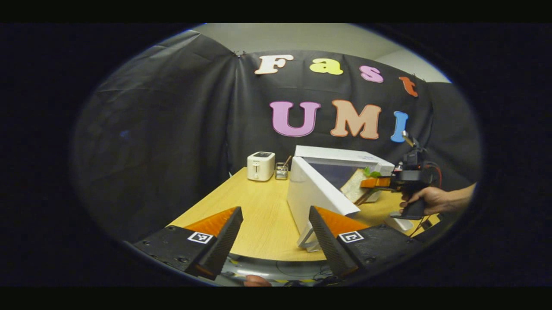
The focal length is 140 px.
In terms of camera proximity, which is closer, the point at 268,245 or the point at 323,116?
the point at 268,245

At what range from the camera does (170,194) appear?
22.86 inches

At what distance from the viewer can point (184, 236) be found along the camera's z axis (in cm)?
6.3

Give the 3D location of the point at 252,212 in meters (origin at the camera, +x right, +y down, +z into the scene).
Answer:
(-0.087, 0.234, 0.475)

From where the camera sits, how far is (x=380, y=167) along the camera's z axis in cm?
42.9

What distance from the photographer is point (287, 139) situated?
865 mm

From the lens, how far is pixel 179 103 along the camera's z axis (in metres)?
0.537

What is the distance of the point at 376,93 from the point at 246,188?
1089 millimetres

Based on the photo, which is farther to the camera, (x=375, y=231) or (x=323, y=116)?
(x=323, y=116)

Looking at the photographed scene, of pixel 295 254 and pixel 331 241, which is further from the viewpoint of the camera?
pixel 295 254

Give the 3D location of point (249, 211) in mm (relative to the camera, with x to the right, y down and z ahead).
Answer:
(-104, 231, 485)

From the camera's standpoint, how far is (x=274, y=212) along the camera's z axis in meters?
0.486

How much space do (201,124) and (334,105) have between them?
2.698 feet

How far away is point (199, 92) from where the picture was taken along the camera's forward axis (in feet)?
2.056

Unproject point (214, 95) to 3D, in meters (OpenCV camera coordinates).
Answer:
(-0.389, -0.452, 0.731)

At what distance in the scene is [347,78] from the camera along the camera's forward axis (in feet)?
2.210

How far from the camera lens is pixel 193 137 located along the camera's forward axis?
0.683 m

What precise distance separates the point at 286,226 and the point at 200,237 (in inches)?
16.04

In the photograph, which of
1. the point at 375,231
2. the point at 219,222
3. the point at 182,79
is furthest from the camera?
the point at 182,79

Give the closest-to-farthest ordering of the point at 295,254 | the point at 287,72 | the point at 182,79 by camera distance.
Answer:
the point at 295,254, the point at 182,79, the point at 287,72

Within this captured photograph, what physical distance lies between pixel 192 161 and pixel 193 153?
0.055 meters

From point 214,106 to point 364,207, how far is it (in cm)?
104.8

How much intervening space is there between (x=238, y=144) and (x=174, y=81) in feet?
2.106
